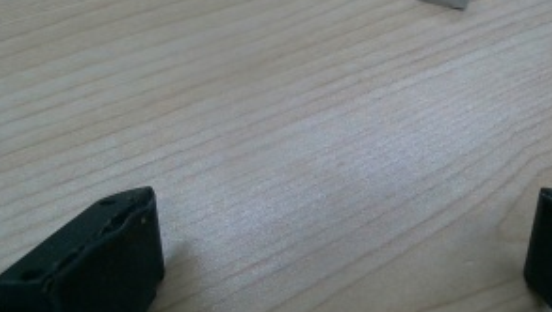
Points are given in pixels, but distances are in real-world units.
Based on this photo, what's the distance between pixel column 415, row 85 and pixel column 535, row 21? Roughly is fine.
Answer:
About 53 mm
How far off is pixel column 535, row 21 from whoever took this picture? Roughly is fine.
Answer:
About 137 mm
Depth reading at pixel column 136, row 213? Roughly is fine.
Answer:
About 80 mm
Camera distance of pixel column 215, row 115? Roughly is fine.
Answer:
About 124 mm
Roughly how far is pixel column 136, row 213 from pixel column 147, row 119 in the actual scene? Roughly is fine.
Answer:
About 50 mm
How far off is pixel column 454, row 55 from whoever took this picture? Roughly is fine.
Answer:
About 131 mm
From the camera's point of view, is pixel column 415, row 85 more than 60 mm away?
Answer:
Yes
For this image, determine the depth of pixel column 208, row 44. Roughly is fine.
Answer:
About 139 mm
